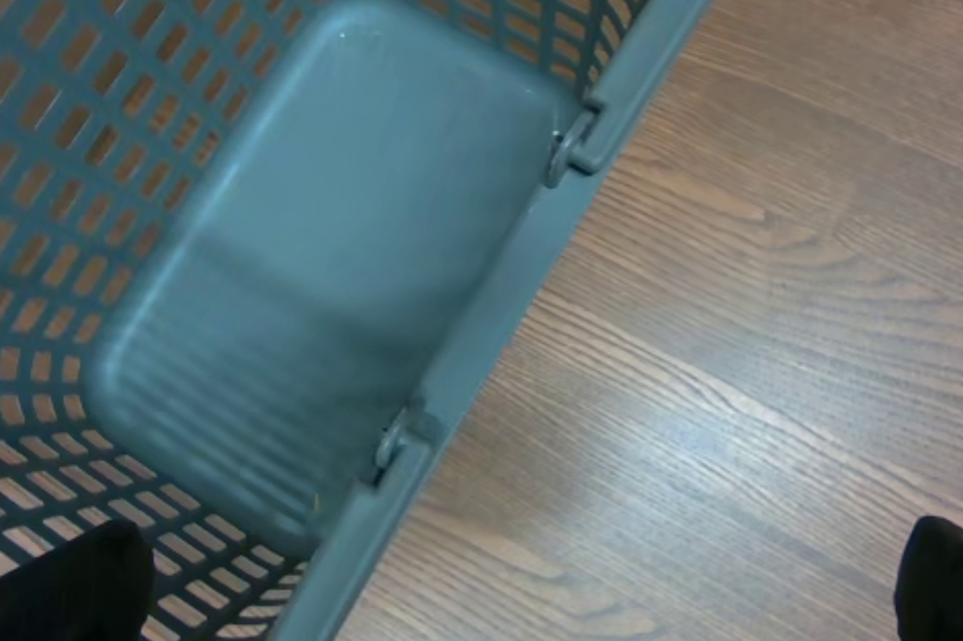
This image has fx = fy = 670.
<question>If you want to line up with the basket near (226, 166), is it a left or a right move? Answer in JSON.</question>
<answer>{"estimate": "left"}</answer>
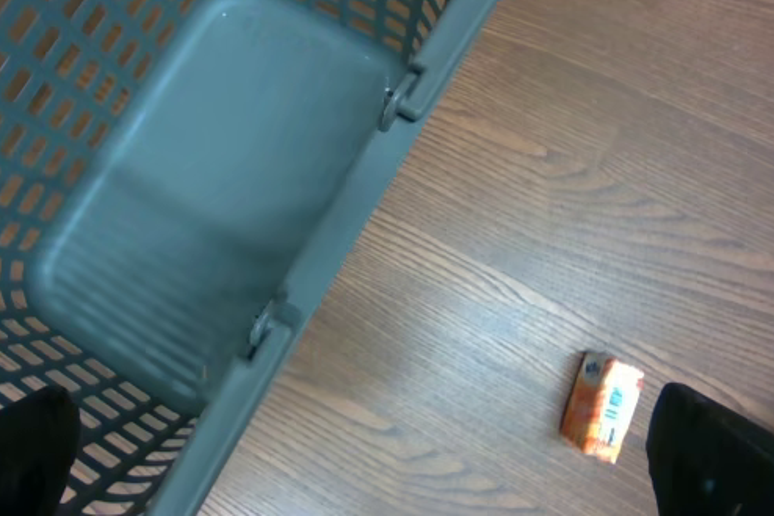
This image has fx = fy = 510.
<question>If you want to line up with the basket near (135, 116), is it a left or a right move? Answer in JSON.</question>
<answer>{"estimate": "left"}</answer>
